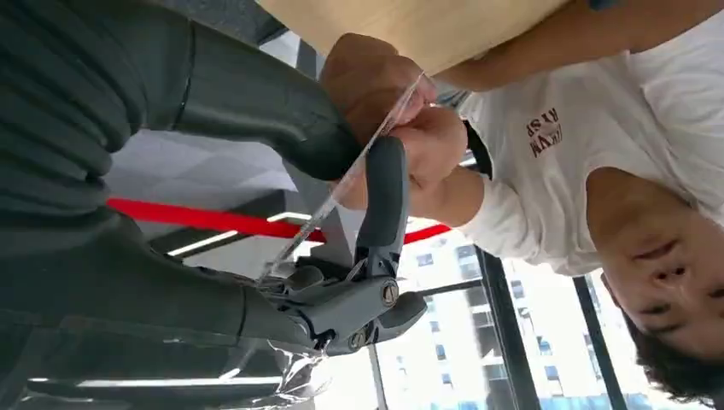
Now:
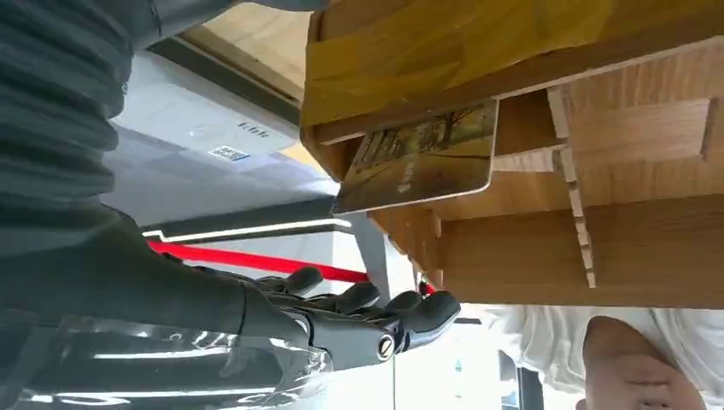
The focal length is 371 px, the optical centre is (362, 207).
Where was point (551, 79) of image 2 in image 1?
out of view
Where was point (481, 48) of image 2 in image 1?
out of view
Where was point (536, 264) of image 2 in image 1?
out of view
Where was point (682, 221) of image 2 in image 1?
out of view
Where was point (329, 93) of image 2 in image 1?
out of view
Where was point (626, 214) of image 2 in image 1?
out of view
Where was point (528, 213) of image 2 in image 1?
out of view
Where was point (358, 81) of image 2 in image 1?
out of view
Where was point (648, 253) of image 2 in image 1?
out of view
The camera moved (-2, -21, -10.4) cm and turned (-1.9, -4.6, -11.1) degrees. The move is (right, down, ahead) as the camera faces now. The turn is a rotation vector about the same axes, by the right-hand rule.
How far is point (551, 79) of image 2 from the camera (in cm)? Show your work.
Match in image 1: out of view, so can't triangulate
Depth: about 11.6 cm
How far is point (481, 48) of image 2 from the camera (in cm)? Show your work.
Match in image 1: out of view, so can't triangulate
Depth: about 13.1 cm
